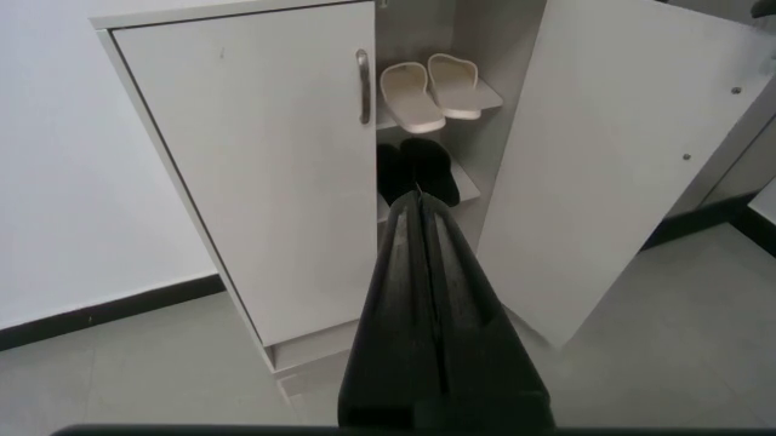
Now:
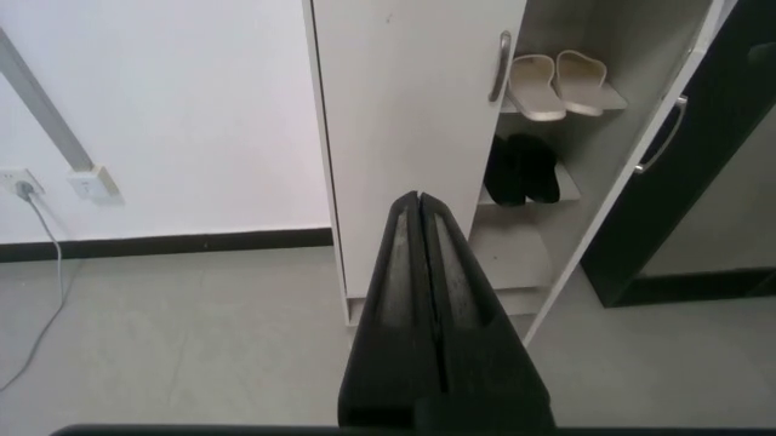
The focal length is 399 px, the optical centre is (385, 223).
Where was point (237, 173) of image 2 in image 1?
[107, 232]
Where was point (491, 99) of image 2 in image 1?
[363, 122]
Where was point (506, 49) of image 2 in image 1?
[365, 67]
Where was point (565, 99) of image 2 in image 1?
[442, 106]
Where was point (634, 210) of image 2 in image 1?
hidden
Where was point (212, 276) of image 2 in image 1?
[104, 351]
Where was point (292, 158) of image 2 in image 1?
[170, 204]
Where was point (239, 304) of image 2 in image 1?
[142, 377]
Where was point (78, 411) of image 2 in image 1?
out of view
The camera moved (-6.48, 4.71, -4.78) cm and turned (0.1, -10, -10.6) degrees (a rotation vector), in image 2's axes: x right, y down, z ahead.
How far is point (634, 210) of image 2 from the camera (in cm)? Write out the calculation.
Same point in image 1: hidden, so can't triangulate
Estimated depth ~ 90.2 cm
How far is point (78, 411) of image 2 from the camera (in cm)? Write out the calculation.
Same point in image 1: out of view, so can't triangulate
Estimated depth ~ 86.3 cm
